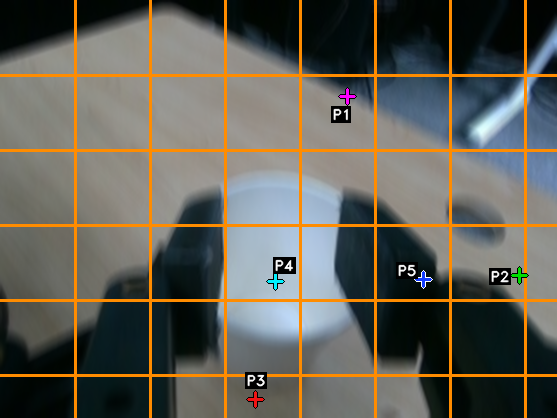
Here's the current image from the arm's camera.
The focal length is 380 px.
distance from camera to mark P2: 12 inches.
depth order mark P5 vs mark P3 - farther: Mark P3.
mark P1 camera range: 18 inches.
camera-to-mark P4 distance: 10 inches.
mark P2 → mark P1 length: 10 inches.
